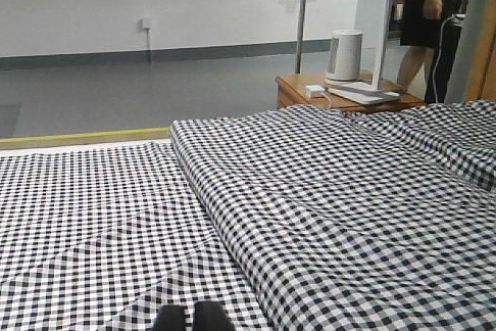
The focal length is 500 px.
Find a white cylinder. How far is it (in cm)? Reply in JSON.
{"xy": [345, 58], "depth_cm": 194.6}
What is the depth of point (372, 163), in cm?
108.4
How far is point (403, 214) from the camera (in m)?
0.883
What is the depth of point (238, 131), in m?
1.322
